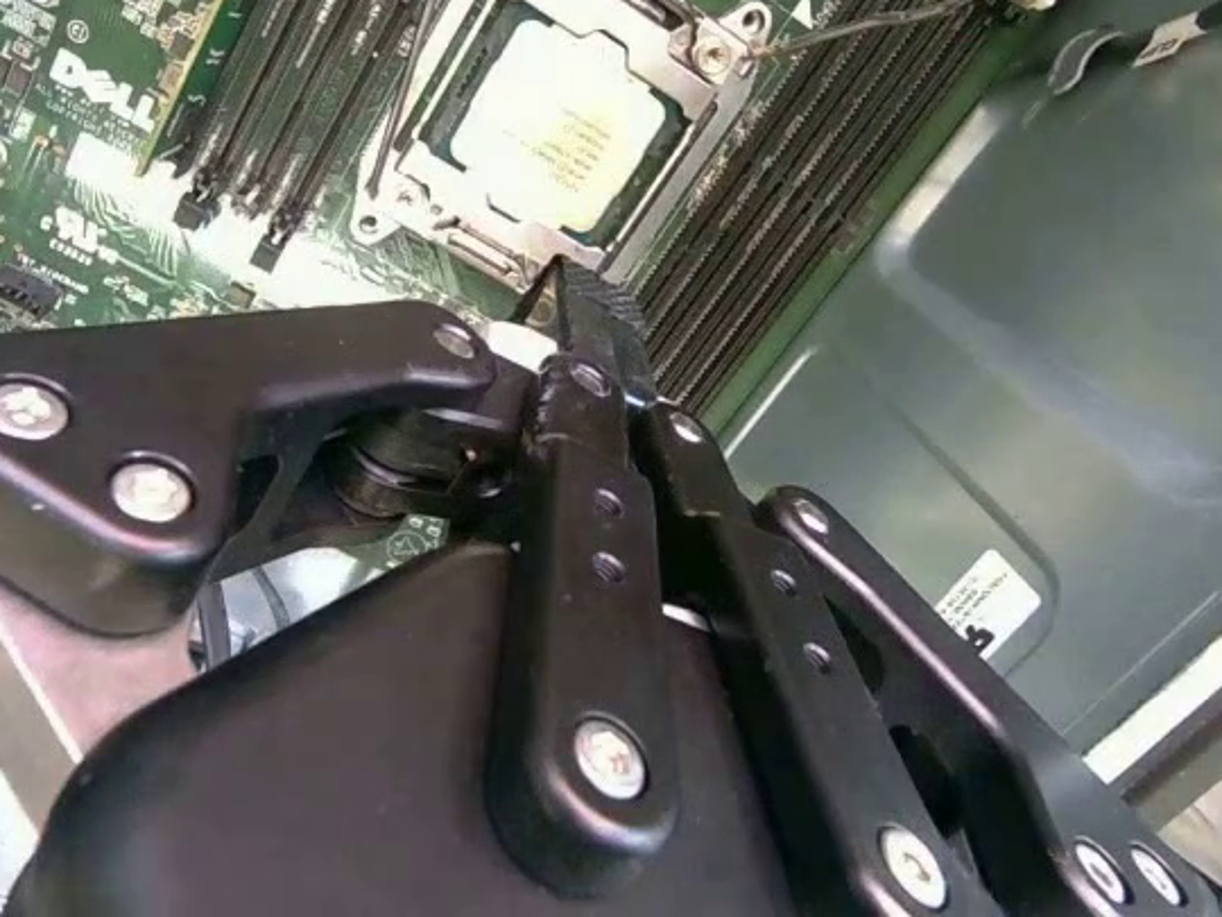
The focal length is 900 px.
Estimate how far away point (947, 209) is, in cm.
23.3
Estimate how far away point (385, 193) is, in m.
0.232
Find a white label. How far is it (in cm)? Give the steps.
Position in the image: (990, 601)
Endpoints: (963, 578), (1016, 631)
Size in the image = √((1016 − 963)² + (631 − 578)²) = 75 px
Real size ≈ 1.4 cm
Depth = focal length × real size / size in the image = 900 × 1.4 / 75 = 16.8 cm
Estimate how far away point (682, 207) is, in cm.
24.0
